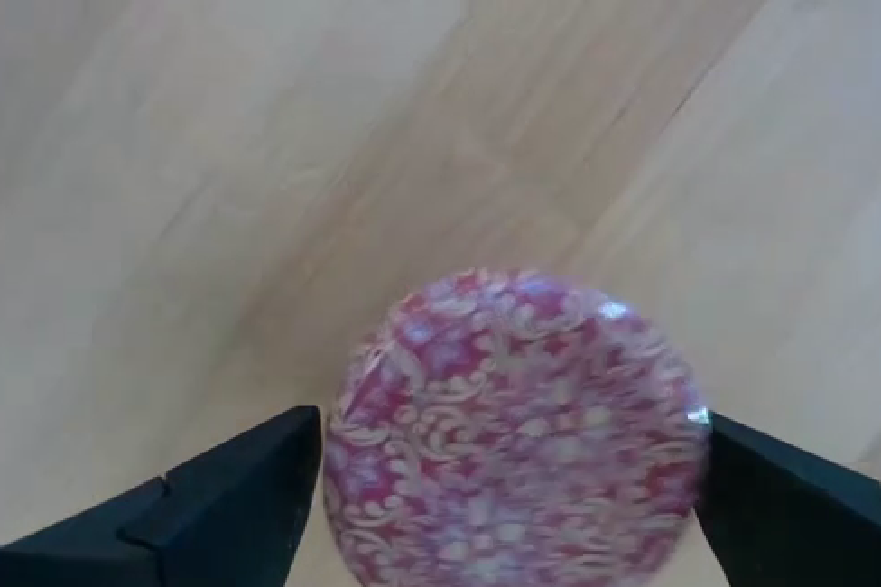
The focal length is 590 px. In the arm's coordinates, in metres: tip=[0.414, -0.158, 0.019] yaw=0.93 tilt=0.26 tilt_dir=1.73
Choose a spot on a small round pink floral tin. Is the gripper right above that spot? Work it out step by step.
Small round pink floral tin: pixel (515, 454)
Where the gripper would land: (498, 432)
Offset right in the picture ≈ -0.002 m
Offset up in the picture ≈ 0.003 m
Picture right, in the arm's axes = (cos(yaw), sin(yaw)) = (cos(0.93), sin(0.93)) = (0.598, 0.802)
Picture up, in the arm's axes = (-sin(yaw), cos(yaw)) = (-0.802, 0.598)
Move = offset right * picture right + offset up * picture up = -0.002 * (0.598, 0.802) + 0.003 * (-0.802, 0.598) = (-0.004, 0.000) m
Goal = tip + move = (0.414, -0.158) + (-0.004, 0.000) = (0.410, -0.158) m
Length of the move = sqrt((-0.004)^2 + 0.000^2) = 0.004 m
Lined up (within 0.02 m)? 0.004 < 0.02, so yes
